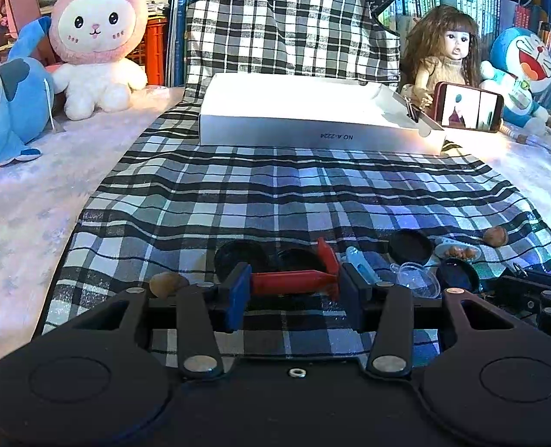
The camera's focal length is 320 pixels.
which one closer to camera, the spot at (45, 56) or the spot at (122, 341)?
A: the spot at (45, 56)
B: the spot at (122, 341)
B
I want the depth gap: how far behind the spot at (127, 340) is the spot at (231, 160)?
A: 9.9 inches
B: 5.2 inches
C: 18.7 inches
D: 35.5 inches
A
Could you estimate how far the spot at (97, 0) is from the camera?
A: 26.9 inches
B: 13.0 inches
B
